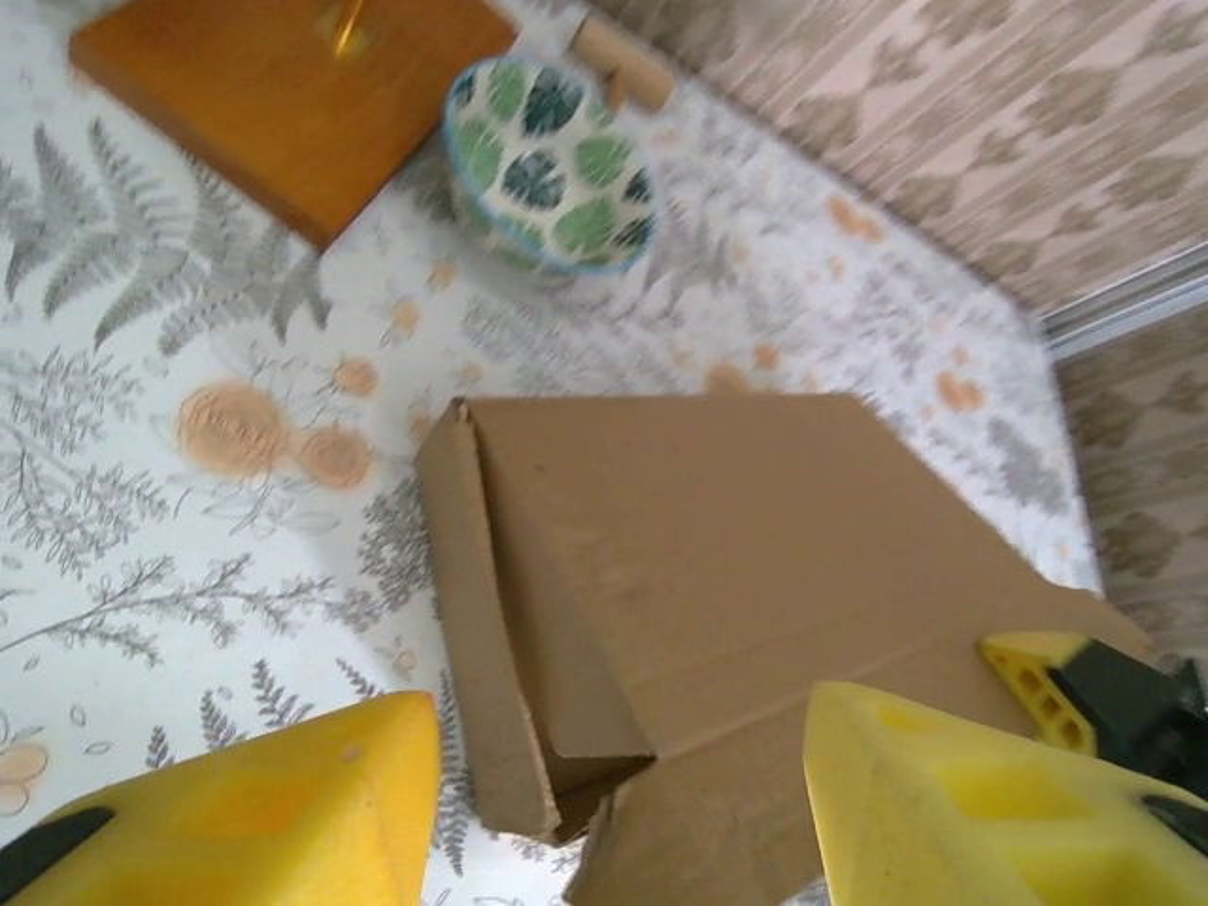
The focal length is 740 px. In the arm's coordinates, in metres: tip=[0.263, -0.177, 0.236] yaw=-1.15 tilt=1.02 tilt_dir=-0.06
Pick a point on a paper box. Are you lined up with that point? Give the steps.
Paper box: pixel (661, 567)
Going straight down, the gripper lands at: (251, 753)
Offset right in the picture ≈ 0.110 m
Offset up in the picture ≈ 0.062 m
Picture right, in the arm's axes = (cos(yaw), sin(yaw)) = (cos(-1.15), sin(-1.15)) = (0.408, -0.913)
Picture up, in the arm's axes = (-sin(yaw), cos(yaw)) = (0.913, 0.408)
Move = offset right * picture right + offset up * picture up = 0.110 * (0.408, -0.913) + 0.062 * (0.913, 0.408) = (0.101, -0.075) m
Target = tip + move = (0.263, -0.177) + (0.101, -0.075) = (0.364, -0.252) m
Length of the move = sqrt(0.101^2 + (-0.075)^2) = 0.126 m
Lined up (within 0.02 m)? 0.126 >= 0.02, so no
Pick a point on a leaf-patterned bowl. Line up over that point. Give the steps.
Leaf-patterned bowl: pixel (552, 178)
Going straight down, the gripper lands at: (251, 753)
Offset right in the picture ≈ 0.105 m
Offset up in the picture ≈ 0.305 m
Picture right, in the arm's axes = (cos(yaw), sin(yaw)) = (cos(-1.15), sin(-1.15)) = (0.408, -0.913)
Picture up, in the arm's axes = (-sin(yaw), cos(yaw)) = (0.913, 0.408)
Move = offset right * picture right + offset up * picture up = 0.105 * (0.408, -0.913) + 0.305 * (0.913, 0.408) = (0.321, 0.029) m
Target = tip + move = (0.263, -0.177) + (0.321, 0.029) = (0.584, -0.148) m
Length of the move = sqrt(0.321^2 + 0.029^2) = 0.322 m
Lined up before the move (within 0.02 m)? 0.322 >= 0.02, so no
